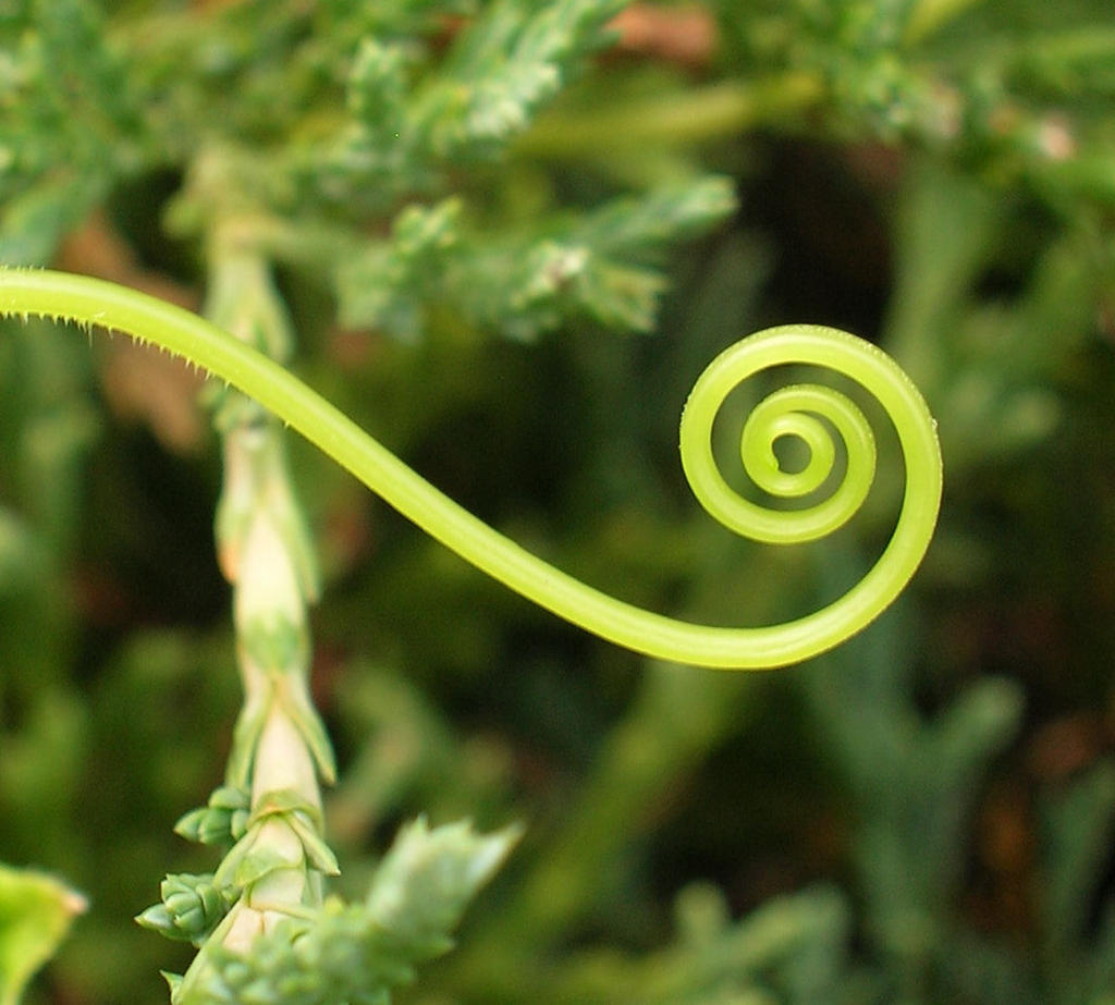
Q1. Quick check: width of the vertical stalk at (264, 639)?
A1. 0.3 cm.

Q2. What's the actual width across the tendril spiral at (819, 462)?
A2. 1.0 cm.

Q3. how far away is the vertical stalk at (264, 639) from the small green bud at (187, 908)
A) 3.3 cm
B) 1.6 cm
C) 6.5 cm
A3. B

